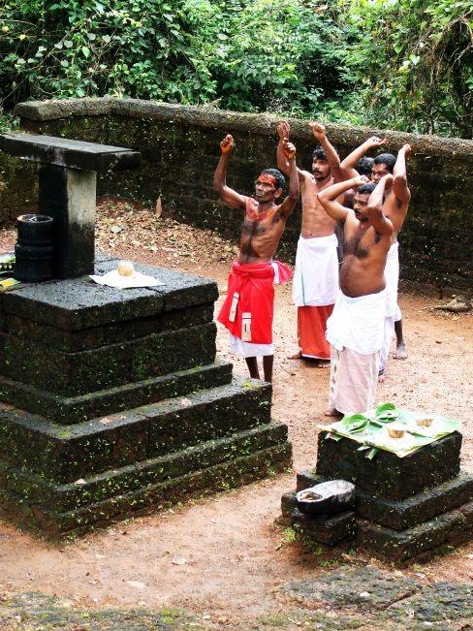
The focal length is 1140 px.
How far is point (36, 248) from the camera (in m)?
6.52
